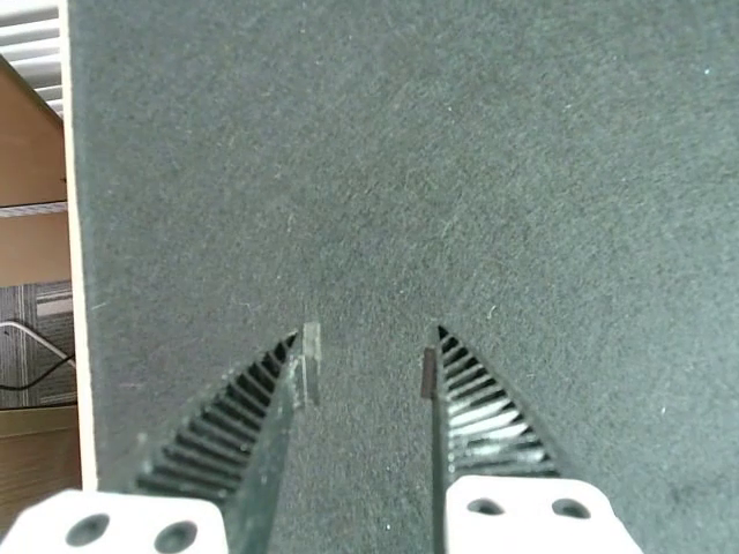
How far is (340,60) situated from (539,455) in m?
0.159

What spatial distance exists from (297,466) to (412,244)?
0.083 m

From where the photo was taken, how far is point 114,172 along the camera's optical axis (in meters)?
0.187

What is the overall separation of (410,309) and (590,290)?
6.2 cm

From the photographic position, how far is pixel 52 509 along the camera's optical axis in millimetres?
73

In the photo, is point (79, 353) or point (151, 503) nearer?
point (151, 503)

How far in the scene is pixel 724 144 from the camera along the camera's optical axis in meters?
0.190

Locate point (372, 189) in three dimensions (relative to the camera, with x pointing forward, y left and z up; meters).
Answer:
(0.187, -0.005, 0.029)

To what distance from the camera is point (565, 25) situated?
201mm

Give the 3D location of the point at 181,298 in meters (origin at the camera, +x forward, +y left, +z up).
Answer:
(0.178, 0.060, -0.010)

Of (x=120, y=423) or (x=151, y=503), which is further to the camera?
(x=120, y=423)

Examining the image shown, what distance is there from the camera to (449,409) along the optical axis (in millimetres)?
99

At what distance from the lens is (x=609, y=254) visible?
7.21 inches

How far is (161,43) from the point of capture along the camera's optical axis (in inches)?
7.77

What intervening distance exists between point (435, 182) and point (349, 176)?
31mm

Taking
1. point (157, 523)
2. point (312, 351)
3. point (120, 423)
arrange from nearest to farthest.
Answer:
1. point (157, 523)
2. point (312, 351)
3. point (120, 423)

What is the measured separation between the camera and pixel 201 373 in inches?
6.83

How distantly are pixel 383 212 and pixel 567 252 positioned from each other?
6.5 centimetres

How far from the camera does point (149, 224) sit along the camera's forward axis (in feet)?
0.601

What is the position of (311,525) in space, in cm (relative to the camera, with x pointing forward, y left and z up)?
(16.5, 1.5, -8.0)

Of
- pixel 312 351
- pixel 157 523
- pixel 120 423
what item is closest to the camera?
pixel 157 523

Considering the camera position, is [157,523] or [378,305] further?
[378,305]
